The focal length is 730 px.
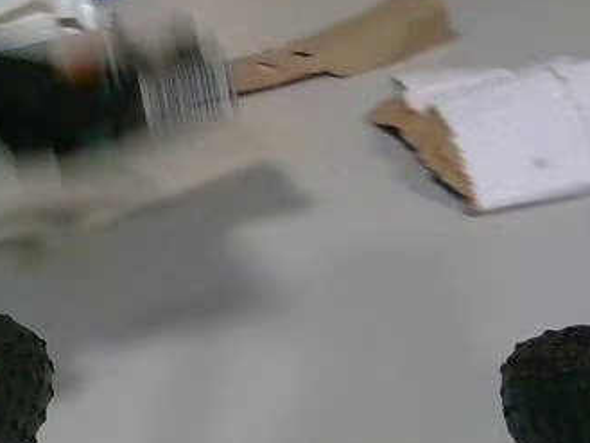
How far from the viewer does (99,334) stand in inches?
10.27

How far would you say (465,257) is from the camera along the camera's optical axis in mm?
286

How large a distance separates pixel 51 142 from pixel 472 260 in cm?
16.1

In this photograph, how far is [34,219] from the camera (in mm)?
326

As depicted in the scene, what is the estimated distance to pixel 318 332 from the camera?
0.835 feet

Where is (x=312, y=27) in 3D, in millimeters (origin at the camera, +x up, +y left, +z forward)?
(125, -10, 486)

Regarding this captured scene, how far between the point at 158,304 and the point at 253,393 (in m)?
0.062

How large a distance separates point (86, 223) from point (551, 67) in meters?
0.221

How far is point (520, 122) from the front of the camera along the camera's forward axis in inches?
13.14

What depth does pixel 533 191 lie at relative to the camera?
0.317m

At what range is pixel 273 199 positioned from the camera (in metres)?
0.327

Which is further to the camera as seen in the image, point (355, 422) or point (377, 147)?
point (377, 147)

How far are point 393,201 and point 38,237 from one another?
6.20 inches

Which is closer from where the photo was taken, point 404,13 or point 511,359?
point 511,359

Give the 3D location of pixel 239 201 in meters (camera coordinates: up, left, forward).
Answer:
(0.009, 0.026, 0.327)

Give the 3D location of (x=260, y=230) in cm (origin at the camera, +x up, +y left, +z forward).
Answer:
(-0.4, 1.5, 30.8)

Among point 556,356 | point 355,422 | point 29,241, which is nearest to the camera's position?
point 556,356

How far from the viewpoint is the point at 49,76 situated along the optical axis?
0.759 ft

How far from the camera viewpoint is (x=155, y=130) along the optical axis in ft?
0.870

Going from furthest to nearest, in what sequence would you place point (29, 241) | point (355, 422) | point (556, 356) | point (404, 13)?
1. point (404, 13)
2. point (29, 241)
3. point (355, 422)
4. point (556, 356)

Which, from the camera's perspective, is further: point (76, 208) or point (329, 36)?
point (329, 36)

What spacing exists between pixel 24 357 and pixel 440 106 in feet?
0.919

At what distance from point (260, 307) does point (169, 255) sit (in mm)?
54
